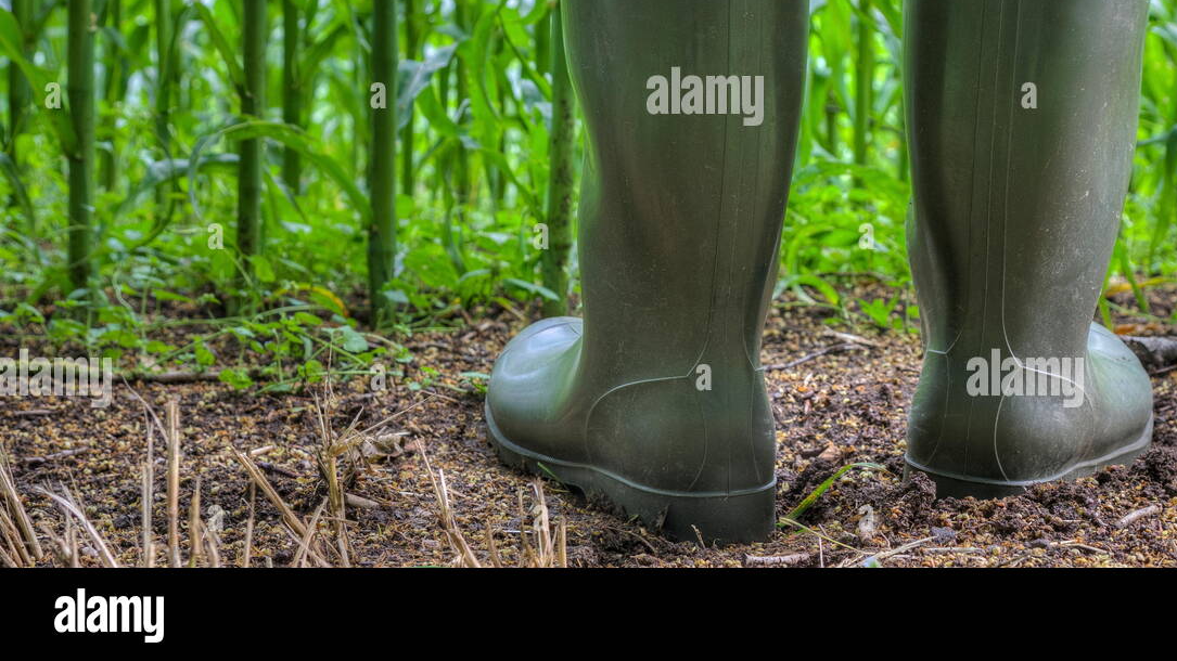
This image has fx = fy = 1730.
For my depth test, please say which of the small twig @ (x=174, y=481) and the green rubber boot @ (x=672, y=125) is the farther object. the green rubber boot
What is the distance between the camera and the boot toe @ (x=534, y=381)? 0.962 metres
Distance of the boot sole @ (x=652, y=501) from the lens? 0.874 metres
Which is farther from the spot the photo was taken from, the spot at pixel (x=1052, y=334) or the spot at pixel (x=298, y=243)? the spot at pixel (x=298, y=243)
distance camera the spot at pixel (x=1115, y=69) 0.901 metres
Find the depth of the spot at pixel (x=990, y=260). 0.892 metres
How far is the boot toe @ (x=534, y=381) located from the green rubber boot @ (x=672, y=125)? 0.193 metres
